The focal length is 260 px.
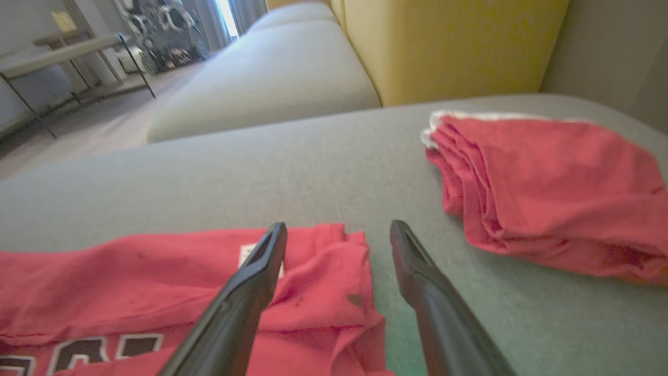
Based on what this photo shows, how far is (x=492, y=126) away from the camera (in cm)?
21.1

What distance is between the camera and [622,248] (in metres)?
0.14

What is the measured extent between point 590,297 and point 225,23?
404.5 centimetres

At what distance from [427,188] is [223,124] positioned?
0.50 metres

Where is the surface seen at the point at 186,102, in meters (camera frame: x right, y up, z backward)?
(-0.360, 0.258, -0.618)

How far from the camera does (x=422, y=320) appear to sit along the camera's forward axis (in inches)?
2.96

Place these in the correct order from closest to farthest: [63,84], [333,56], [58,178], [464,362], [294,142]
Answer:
[464,362]
[294,142]
[58,178]
[333,56]
[63,84]

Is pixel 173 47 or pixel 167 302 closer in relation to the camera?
pixel 167 302

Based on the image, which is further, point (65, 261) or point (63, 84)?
point (63, 84)

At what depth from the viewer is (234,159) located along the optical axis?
0.31 m

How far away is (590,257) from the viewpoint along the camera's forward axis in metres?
0.14

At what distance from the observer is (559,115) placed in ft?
1.09

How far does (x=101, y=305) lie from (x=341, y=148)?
0.812 feet

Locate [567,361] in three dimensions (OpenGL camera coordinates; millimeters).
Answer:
(123, -81, -130)

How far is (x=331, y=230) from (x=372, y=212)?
0.05 meters

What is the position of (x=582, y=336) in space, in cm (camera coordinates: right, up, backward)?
(13.7, -7.1, -13.6)

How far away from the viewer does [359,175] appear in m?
0.25

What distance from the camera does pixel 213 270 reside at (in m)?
0.17

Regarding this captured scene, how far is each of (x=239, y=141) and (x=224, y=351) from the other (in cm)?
33.4

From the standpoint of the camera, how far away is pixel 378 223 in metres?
0.20

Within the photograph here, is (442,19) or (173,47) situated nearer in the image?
(442,19)

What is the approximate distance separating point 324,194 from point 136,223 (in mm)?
185

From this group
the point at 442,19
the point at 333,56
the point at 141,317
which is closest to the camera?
the point at 141,317
